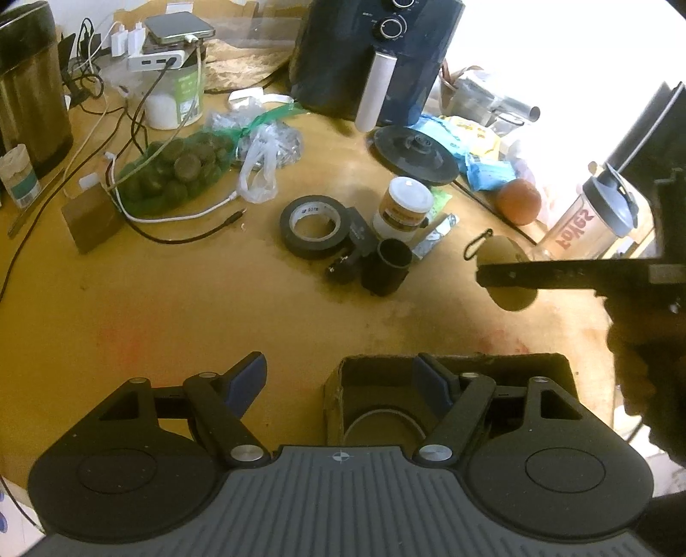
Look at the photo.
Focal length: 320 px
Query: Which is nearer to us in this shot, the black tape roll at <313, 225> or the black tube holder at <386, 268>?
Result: The black tube holder
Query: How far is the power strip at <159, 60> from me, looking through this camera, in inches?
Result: About 10.6 inches
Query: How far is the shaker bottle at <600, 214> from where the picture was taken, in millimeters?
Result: About 293 millimeters
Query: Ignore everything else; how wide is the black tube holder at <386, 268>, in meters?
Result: About 0.041 meters
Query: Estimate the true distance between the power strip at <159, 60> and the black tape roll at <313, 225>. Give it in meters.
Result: About 0.295 meters
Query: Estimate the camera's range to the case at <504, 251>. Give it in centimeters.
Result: About 25.2 centimeters
